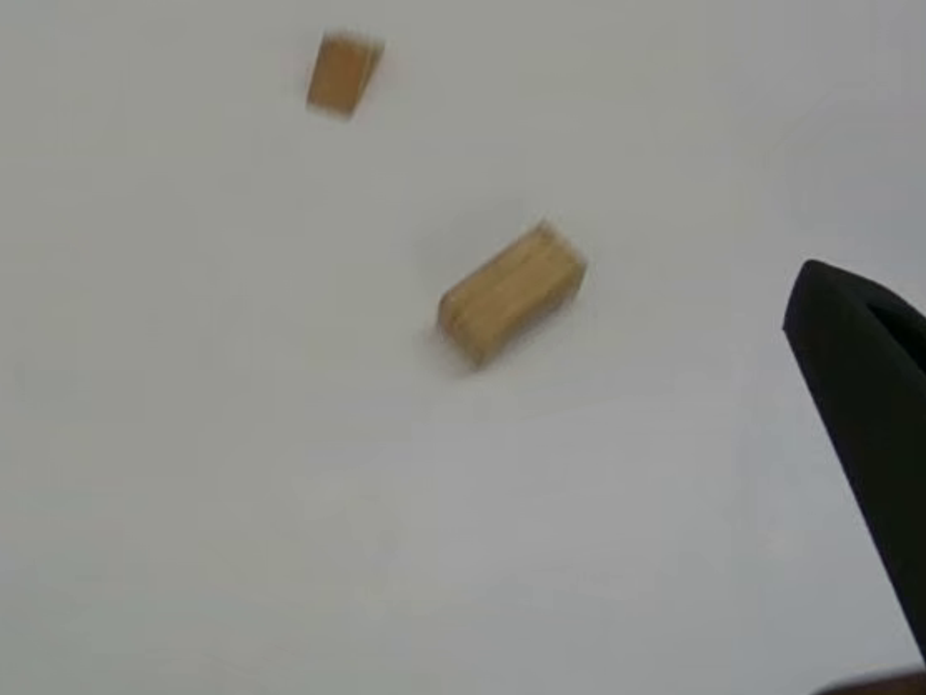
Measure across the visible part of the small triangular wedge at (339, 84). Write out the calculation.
Physical span: about 4.0 cm
Edge pixels: (331, 113), (354, 35)
Apparent span = sqrt((354 - 331)^2 + (113 - 35)^2) = 81 px
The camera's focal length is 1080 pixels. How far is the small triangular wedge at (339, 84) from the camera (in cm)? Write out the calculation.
Depth = focal length * physical span / apparent span = 1080 * 4.0 / 81 = 53.3 cm
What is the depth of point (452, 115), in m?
0.536
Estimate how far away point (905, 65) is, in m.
0.536
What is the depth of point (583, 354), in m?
0.484
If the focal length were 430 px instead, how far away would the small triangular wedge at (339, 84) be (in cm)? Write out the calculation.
Depth = focal length * physical span / apparent span = 430 * 4.0 / 81 = 21.2 cm
